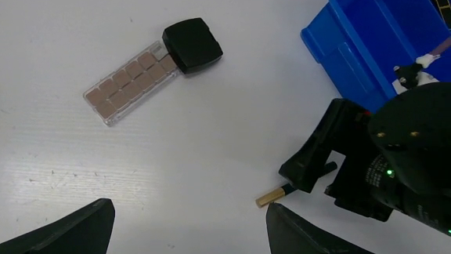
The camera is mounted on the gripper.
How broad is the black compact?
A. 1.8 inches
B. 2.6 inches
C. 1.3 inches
B

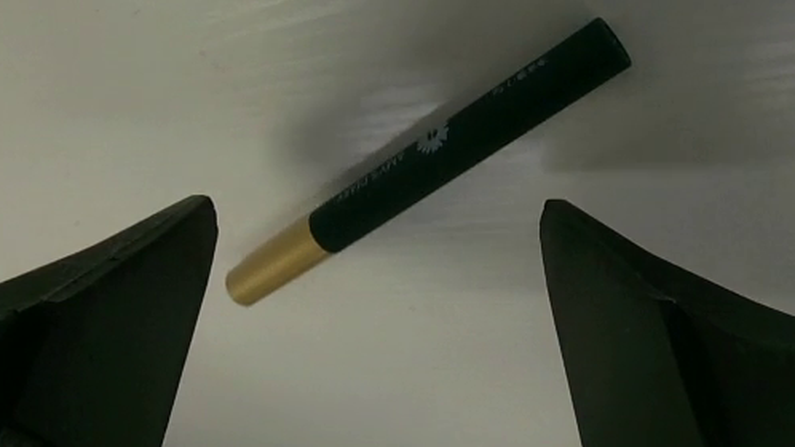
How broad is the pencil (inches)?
0.5 inches

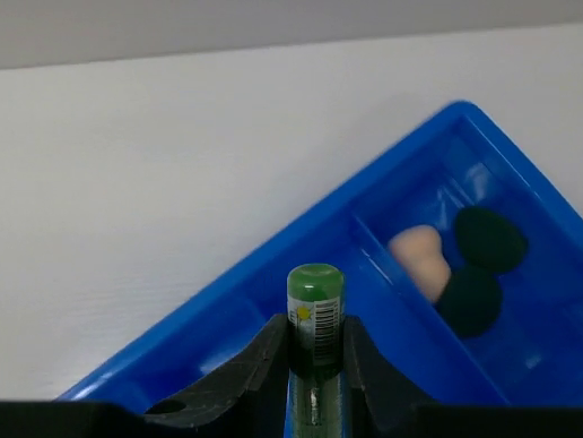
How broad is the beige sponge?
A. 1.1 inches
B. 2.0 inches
A

